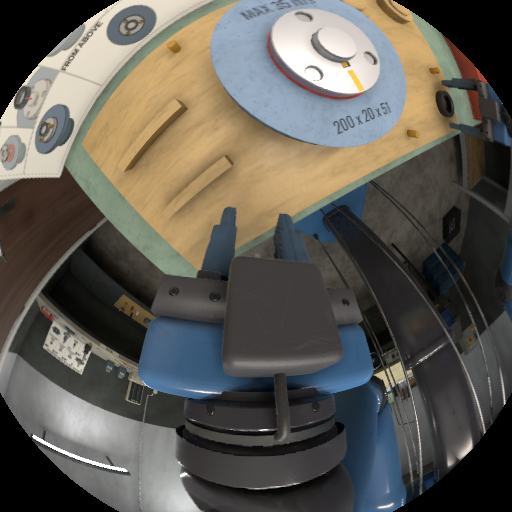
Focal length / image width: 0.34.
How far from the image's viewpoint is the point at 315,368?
3.9cm

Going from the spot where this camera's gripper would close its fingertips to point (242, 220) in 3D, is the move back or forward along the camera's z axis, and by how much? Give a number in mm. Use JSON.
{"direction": "forward", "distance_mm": 101}

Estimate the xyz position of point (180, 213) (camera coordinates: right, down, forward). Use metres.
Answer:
(-0.115, -0.065, 0.244)

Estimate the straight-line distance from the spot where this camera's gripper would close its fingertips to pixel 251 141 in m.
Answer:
0.119

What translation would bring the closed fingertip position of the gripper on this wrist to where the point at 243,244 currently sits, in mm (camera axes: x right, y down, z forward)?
(-20, 11, 127)

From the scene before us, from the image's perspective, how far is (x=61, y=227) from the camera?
42.1 centimetres

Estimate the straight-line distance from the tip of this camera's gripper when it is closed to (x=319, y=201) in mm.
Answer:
149

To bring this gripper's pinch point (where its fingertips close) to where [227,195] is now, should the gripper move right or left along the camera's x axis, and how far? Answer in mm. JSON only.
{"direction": "left", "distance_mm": 40}

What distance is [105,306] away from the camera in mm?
1309

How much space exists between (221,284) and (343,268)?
1.659 m

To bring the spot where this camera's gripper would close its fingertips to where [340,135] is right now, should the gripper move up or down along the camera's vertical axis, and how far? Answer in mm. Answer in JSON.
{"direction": "up", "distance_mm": 80}

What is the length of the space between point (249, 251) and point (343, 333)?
4.245 feet

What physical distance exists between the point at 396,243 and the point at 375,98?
70.50 inches

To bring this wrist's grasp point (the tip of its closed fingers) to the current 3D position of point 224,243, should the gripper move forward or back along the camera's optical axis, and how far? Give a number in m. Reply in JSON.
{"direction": "back", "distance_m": 0.048}

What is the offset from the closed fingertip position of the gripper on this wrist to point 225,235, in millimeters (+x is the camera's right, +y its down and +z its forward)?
(-20, 16, -43)

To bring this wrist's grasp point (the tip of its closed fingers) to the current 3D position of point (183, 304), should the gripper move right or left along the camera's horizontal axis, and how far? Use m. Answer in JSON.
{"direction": "left", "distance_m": 0.029}

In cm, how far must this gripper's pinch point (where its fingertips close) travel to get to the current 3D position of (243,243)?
12.7

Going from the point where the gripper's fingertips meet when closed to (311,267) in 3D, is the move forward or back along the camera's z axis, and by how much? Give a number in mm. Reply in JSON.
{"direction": "back", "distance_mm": 98}

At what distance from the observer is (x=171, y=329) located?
0.054 meters

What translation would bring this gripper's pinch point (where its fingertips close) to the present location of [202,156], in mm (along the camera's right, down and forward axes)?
(-70, -100, 40)
